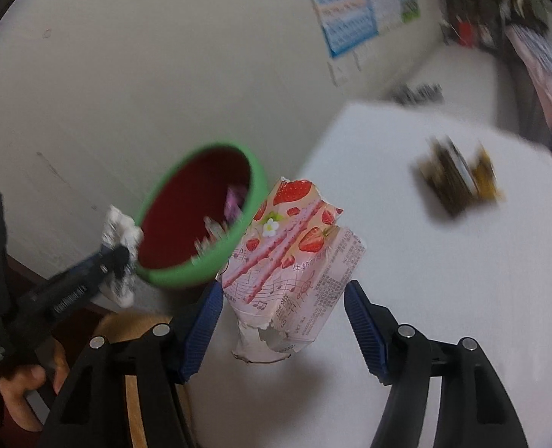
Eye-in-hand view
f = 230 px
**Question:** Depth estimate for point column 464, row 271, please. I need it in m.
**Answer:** 0.164 meters

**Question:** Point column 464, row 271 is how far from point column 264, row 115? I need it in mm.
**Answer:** 584 millimeters

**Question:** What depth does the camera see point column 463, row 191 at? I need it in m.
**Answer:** 0.171 meters

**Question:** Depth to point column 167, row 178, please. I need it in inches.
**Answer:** 15.8 inches

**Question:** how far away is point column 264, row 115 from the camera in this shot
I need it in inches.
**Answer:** 23.2 inches

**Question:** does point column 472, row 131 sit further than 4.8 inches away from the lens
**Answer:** yes

